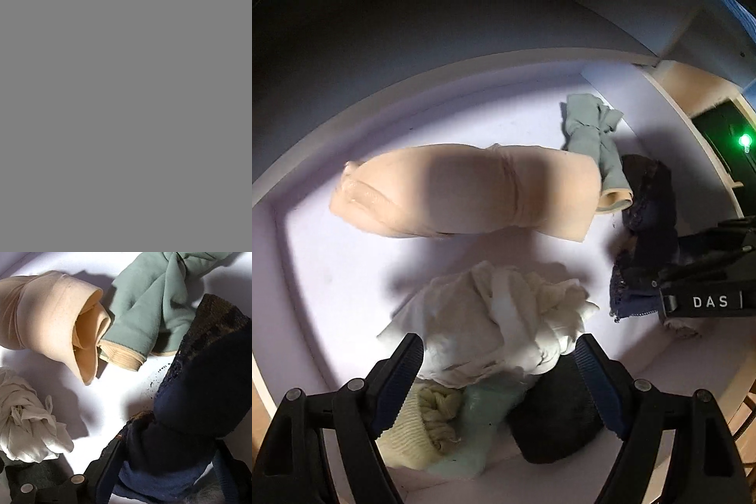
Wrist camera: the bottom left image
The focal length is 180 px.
(1) How far from the camera would you say the sage green knotted roll at <168, 285> is?
A: 1.9 inches B: 4.0 inches
Solution: B
(2) Work out how far the beige roll at <40, 327> is from the camera's viewpoint.
A: 13.5 inches B: 7.9 inches C: 23.2 inches D: 4.6 inches
Solution: D
(3) How far apart, point to point, are the beige roll at <40, 327> and the sage green knotted roll at <168, 285>?
A: 5.0 inches B: 1.8 inches C: 3.5 inches D: 2.5 inches
Solution: C
